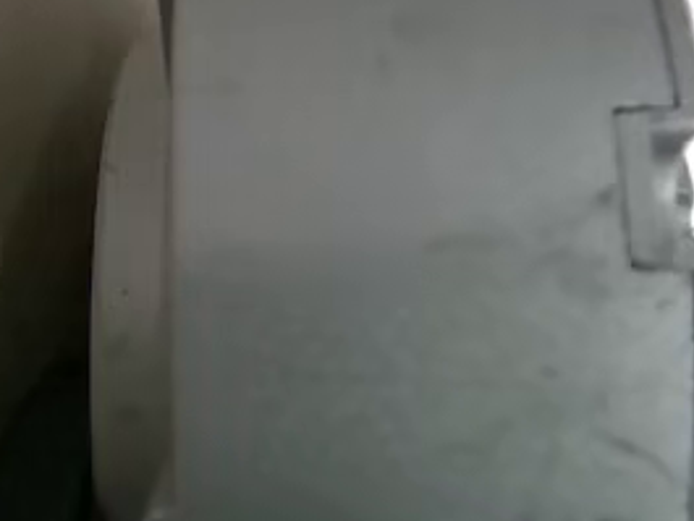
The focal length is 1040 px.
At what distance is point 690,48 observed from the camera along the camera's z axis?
65 millimetres

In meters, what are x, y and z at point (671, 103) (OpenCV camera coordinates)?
(0.019, -0.009, 0.063)

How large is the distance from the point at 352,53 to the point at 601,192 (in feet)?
0.054

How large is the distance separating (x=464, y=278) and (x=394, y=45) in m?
0.015

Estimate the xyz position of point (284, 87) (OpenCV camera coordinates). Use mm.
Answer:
(-4, -10, 61)

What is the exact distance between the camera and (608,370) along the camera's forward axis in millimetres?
59

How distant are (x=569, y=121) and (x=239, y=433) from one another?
0.086 feet

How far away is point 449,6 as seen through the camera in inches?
2.51

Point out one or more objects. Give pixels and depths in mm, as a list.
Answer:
- grey metal puck (425, 344): 58 mm

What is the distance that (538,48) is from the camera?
63 millimetres

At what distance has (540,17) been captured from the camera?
6.4cm

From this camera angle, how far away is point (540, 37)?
63mm

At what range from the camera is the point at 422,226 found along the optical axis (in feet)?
0.195

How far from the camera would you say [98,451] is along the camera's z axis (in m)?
0.069
